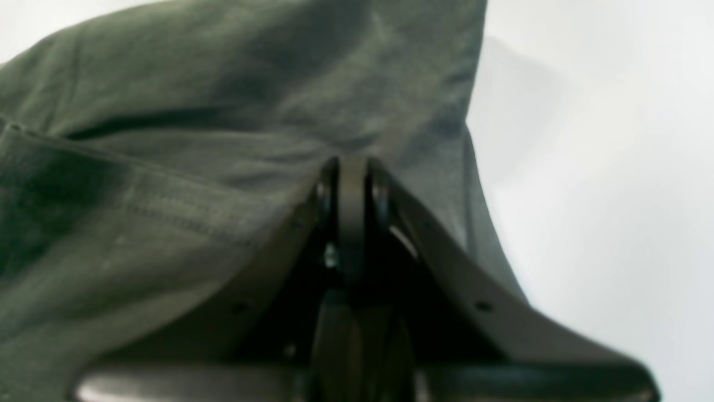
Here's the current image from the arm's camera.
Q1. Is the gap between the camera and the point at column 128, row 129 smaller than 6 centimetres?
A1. no

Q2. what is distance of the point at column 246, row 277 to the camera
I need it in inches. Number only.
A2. 2.6

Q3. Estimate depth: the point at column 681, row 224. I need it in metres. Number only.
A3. 0.125

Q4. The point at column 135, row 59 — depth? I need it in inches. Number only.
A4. 5.6

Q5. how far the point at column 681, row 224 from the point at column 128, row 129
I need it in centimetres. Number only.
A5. 24.3

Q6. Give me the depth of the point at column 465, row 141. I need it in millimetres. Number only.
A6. 131

